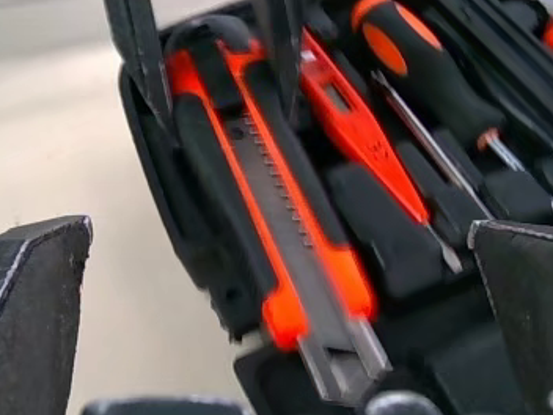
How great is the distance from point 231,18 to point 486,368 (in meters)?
0.153

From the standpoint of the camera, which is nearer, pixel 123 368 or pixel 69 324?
pixel 69 324

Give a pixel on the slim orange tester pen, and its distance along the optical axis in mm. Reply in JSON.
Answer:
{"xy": [340, 110], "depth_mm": 227}

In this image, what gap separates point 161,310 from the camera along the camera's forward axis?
0.663 ft

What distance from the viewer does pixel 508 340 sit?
0.096 m

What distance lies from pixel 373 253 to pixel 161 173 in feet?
0.241

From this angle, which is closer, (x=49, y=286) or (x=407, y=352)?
(x=49, y=286)

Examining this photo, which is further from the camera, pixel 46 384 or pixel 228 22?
pixel 228 22

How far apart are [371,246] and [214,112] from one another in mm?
68

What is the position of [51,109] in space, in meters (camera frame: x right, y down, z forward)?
(-0.093, -0.041, 0.255)

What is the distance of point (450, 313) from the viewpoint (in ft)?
0.631

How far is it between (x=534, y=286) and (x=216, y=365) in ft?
0.408

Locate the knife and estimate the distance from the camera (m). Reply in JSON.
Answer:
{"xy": [272, 213], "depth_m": 0.189}

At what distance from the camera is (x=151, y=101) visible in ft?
0.685

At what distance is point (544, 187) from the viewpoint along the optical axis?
21.4 cm

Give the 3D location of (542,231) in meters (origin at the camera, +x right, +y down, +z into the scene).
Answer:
(0.036, 0.003, 0.087)

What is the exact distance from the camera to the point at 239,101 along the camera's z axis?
210mm

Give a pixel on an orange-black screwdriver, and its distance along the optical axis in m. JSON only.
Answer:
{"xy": [413, 43], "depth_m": 0.241}

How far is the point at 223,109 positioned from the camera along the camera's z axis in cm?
21.0

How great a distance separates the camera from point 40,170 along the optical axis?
23.6cm
